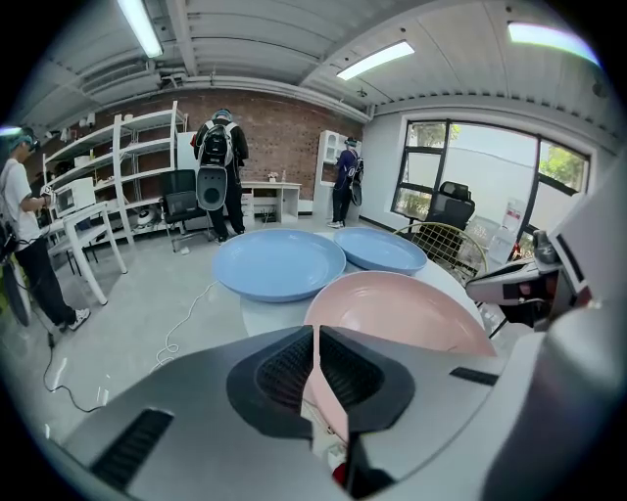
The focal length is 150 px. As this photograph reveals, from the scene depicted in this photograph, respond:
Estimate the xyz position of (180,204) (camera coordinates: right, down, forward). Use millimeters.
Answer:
(-1537, -564, 1295)

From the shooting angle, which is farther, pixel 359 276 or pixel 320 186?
pixel 320 186

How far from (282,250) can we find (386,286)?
226mm

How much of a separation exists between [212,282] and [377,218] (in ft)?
11.014

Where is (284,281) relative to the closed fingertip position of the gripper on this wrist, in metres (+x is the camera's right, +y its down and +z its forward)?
(-0.063, -0.004, 0.146)

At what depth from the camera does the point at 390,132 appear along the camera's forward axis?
8.041 feet

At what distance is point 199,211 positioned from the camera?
4.759 ft

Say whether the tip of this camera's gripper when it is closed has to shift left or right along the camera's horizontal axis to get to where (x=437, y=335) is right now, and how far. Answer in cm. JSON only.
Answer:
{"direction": "right", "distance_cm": 17.4}

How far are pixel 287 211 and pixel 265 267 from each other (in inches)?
110.89

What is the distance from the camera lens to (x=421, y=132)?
2.115 metres

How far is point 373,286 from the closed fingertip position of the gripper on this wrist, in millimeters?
132

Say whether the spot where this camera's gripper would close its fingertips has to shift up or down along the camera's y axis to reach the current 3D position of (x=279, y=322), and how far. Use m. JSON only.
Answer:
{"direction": "down", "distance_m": 0.035}

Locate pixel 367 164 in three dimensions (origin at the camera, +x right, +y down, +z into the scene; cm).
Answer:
(124.2, -212.5, 313.4)

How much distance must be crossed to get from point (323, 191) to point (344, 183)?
0.711m

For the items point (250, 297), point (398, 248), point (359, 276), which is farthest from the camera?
point (398, 248)

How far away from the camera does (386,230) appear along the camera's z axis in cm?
310.5

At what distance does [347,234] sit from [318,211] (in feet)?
9.336

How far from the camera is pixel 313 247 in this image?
13.71 inches

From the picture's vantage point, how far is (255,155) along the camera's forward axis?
233.1cm

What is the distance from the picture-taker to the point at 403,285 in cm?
20.3

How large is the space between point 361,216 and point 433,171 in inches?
76.48

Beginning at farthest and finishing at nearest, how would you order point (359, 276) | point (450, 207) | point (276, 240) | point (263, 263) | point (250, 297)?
point (450, 207), point (276, 240), point (263, 263), point (359, 276), point (250, 297)

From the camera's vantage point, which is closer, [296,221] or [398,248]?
[398,248]

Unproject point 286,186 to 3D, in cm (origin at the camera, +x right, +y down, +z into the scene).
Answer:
(-50.6, -115.9, 240.2)

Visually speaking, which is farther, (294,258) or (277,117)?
(277,117)

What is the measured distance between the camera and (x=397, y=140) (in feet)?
7.865

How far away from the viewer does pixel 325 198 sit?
9.442ft
